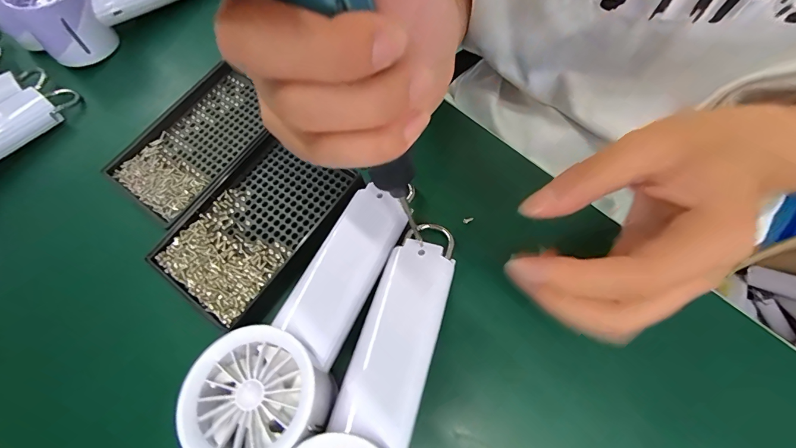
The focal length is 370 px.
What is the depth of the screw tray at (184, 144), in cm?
30.0
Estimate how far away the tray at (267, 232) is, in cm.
25.7
